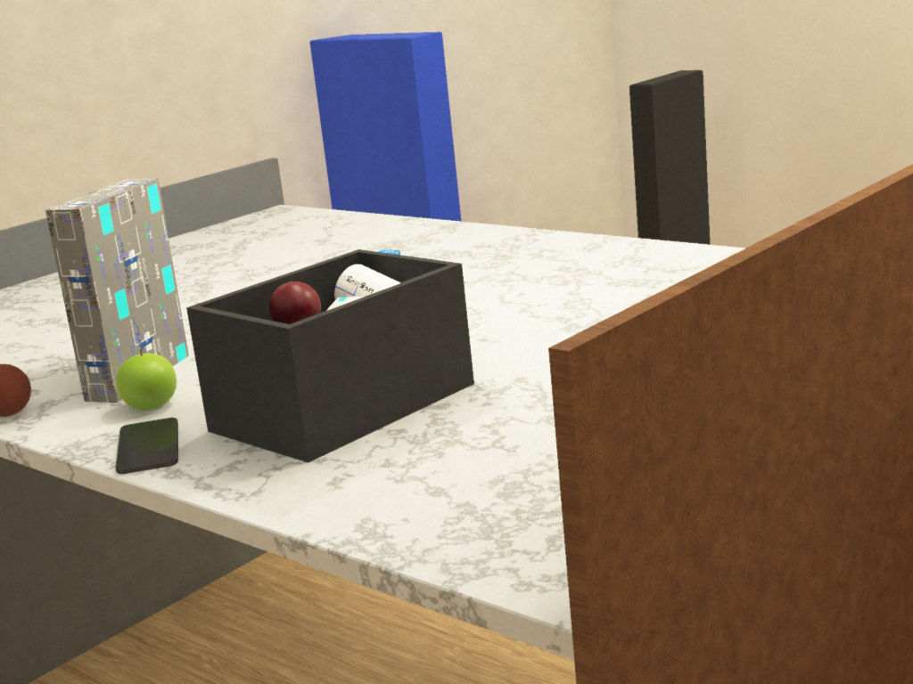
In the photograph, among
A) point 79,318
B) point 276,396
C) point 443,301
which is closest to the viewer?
point 276,396

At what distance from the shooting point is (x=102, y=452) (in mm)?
1657

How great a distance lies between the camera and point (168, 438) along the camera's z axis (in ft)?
5.440

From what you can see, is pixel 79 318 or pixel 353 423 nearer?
pixel 353 423

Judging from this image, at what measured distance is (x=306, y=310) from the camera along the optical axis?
5.431 ft

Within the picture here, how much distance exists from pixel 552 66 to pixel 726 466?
3801mm

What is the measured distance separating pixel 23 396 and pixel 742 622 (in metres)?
1.039

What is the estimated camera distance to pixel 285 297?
1.654m

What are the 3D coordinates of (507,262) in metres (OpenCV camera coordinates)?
(0.093, -0.145, 2.352)

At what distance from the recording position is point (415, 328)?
1.659 meters

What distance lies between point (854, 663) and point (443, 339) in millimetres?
648

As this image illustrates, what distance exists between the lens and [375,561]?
1.298 m

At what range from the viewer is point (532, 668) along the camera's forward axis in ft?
8.446

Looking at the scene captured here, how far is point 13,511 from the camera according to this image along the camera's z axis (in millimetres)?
2634

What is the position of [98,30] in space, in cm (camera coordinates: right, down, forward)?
(-110.8, -96.5, 401.7)

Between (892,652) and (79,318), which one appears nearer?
(892,652)

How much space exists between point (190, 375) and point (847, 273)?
0.974m
